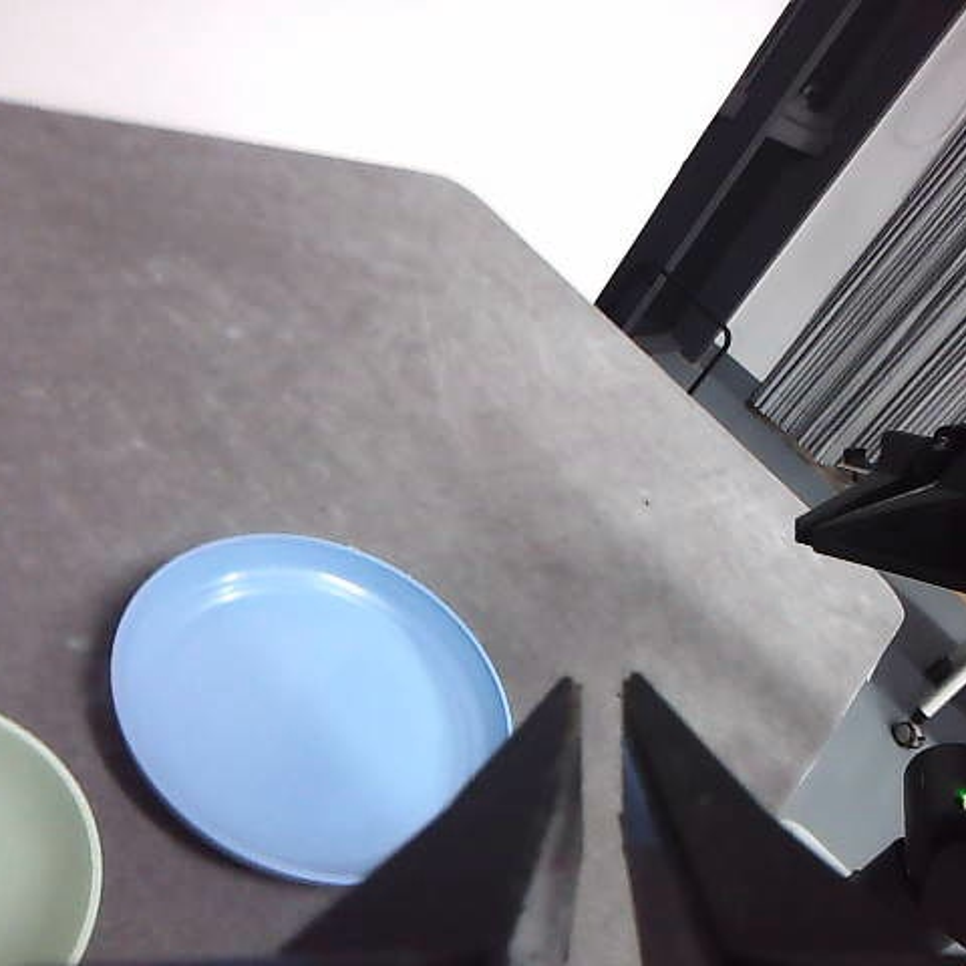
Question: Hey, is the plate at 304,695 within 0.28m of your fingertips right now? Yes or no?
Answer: no

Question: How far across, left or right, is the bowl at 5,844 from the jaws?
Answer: 21.0cm to the left

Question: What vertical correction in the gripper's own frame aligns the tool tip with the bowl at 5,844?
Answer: 15.9cm down

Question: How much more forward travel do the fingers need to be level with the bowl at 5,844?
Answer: 15.0cm

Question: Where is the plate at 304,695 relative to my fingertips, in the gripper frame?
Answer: 15.0cm to the left, then 18.8cm down, then 28.6cm forward

